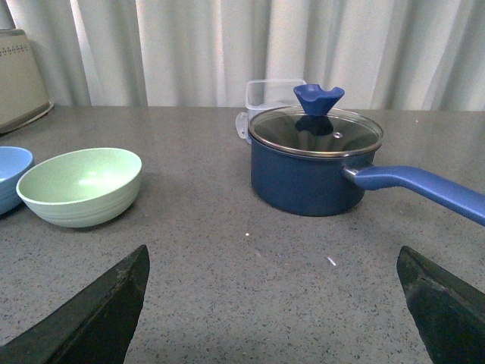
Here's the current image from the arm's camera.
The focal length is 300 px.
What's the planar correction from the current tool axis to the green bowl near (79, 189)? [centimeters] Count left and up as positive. [+22.9, -13.8]
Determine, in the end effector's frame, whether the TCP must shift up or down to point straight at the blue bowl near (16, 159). down
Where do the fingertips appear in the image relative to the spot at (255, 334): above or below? above
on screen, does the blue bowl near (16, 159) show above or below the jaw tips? above
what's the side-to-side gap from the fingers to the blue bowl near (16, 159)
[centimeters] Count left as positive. +31.7
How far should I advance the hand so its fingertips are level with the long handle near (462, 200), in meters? 0.125
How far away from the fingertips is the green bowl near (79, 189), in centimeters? 38.2
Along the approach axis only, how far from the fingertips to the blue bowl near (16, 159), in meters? 0.292
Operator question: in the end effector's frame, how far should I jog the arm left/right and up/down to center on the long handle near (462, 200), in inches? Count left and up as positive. [-6.6, -2.4]
